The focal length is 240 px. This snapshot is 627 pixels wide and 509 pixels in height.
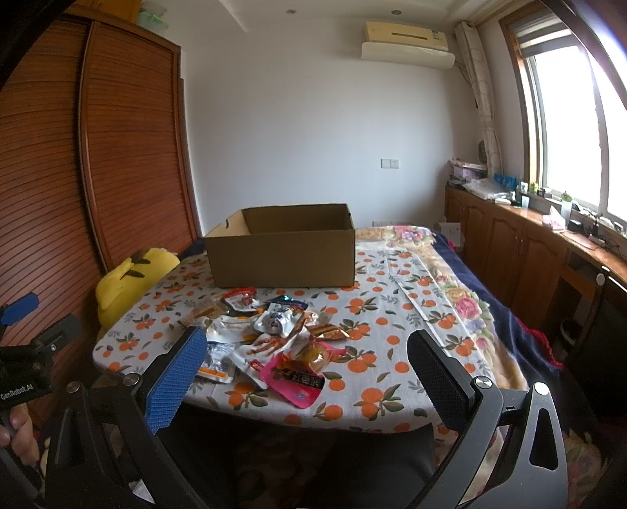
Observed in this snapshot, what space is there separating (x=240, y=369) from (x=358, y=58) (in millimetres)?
2462

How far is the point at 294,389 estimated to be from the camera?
0.266 meters

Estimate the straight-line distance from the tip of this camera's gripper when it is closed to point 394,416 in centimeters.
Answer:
19.9

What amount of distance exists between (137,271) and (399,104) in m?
2.329

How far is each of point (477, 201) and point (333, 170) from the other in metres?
1.303

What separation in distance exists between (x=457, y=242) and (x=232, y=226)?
1924mm

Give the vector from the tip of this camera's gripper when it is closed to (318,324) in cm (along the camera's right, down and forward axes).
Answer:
(1.6, 6.9, 24.7)

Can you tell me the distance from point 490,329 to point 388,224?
69.98 inches

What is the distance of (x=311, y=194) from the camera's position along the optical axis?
223.5 cm

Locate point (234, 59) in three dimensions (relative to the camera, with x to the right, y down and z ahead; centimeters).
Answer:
(-71.8, -196.2, 168.7)

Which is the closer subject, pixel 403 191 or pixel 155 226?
pixel 155 226

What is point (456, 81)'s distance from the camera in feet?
5.073

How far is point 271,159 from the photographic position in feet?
6.961

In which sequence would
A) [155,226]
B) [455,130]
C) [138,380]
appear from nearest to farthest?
[138,380]
[155,226]
[455,130]

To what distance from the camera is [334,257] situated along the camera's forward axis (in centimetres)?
45.9

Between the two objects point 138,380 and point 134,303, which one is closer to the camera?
point 138,380

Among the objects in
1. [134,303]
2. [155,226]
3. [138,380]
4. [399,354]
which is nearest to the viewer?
[138,380]

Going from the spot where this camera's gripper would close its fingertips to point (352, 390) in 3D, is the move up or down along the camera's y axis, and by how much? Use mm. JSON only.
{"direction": "down", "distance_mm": 127}

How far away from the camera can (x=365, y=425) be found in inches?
8.82

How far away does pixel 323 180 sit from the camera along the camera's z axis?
7.115 feet

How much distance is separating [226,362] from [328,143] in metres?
2.108

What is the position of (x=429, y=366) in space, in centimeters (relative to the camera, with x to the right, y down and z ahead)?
(5.0, 4.4, 8.3)

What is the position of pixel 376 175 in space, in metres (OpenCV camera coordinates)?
(0.650, -0.778, 2.094)

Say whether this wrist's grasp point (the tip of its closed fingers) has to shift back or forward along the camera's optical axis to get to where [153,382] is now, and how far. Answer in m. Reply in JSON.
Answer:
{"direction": "back", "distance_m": 0.067}

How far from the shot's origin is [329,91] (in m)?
1.796

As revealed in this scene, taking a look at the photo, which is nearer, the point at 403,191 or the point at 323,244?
the point at 323,244

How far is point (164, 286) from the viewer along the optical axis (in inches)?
21.09
